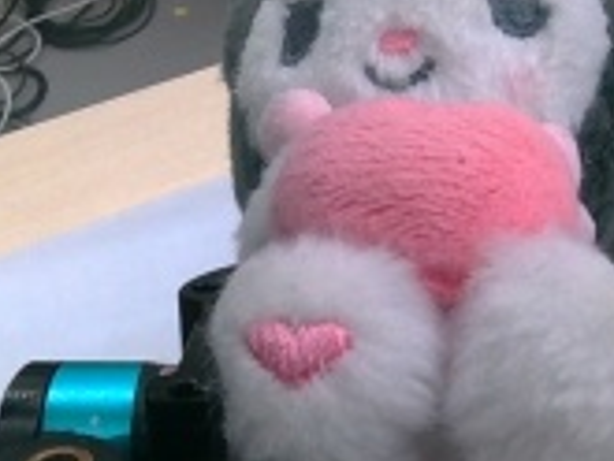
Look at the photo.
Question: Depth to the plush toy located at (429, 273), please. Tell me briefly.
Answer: The plush toy located at (429, 273) sits about 0.070 m away.

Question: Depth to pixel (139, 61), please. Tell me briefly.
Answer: Pixel (139, 61) sits about 1.347 m away.

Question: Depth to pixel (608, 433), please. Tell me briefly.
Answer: Pixel (608, 433) sits about 0.061 m away.

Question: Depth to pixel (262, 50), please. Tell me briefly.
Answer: Pixel (262, 50) sits about 0.087 m away.

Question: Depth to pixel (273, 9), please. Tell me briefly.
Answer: Pixel (273, 9) sits about 0.089 m away.

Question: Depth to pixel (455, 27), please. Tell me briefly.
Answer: Pixel (455, 27) sits about 0.081 m away.

